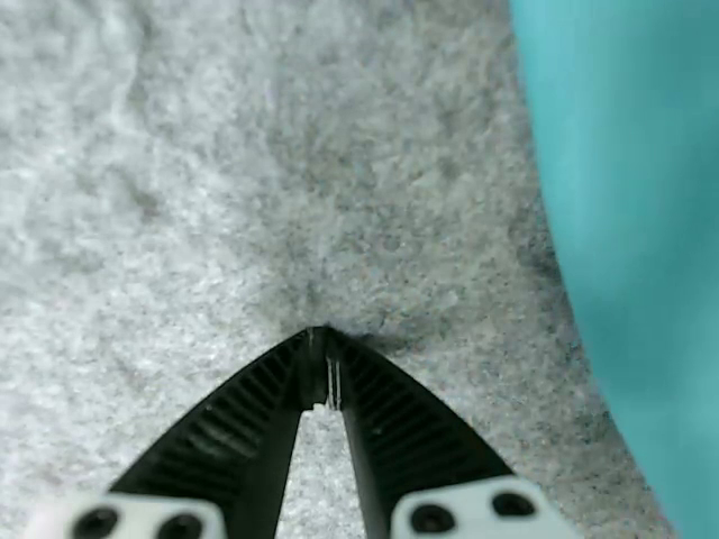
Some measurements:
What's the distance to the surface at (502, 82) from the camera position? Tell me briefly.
The depth of the surface at (502, 82) is 0.105 metres.

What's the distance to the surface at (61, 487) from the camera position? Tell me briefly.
The depth of the surface at (61, 487) is 0.162 metres.

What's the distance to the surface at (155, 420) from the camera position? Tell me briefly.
The depth of the surface at (155, 420) is 0.150 metres.

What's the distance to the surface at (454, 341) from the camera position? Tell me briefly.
The depth of the surface at (454, 341) is 0.139 metres.

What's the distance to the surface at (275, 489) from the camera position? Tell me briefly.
The depth of the surface at (275, 489) is 0.098 metres.

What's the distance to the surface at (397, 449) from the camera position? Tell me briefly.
The depth of the surface at (397, 449) is 0.087 metres.

